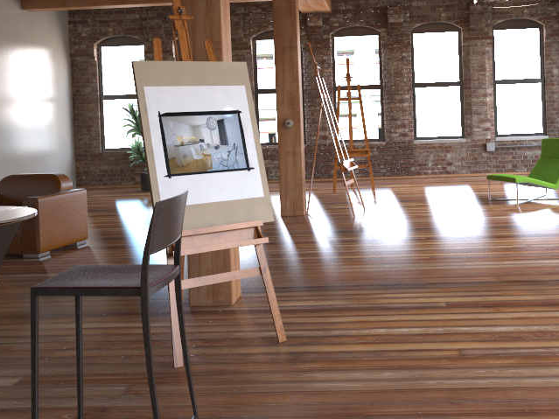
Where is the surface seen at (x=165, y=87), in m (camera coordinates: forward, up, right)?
(4.24, 0.67, -0.62)

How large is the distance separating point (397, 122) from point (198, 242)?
10.3 m

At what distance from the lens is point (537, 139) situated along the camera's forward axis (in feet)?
45.0

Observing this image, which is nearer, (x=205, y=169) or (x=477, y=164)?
(x=205, y=169)

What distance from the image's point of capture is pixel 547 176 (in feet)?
32.6

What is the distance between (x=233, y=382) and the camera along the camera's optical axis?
12.4 feet

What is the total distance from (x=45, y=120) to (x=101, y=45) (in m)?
1.98

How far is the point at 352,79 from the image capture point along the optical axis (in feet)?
46.6

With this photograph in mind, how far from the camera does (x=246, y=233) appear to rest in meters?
4.35

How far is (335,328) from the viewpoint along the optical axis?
457 cm

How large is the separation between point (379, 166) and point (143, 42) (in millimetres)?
4948

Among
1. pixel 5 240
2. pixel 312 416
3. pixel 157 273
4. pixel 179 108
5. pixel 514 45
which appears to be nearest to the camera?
pixel 157 273

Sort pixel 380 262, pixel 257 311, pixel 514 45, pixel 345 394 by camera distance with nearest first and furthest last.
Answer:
1. pixel 345 394
2. pixel 257 311
3. pixel 380 262
4. pixel 514 45

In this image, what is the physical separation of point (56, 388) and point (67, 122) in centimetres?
1141

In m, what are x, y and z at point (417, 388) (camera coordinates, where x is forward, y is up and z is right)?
(3.52, -0.80, 0.62)

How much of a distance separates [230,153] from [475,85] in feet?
33.8

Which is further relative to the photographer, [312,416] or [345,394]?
[345,394]

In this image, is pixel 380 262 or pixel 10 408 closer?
pixel 10 408

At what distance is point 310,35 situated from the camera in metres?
14.0

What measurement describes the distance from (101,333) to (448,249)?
10.8 feet

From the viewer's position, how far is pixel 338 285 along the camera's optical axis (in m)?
5.66

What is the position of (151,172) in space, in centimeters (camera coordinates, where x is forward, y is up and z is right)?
(411, 20, -66)

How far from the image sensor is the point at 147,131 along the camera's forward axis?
13.6 ft
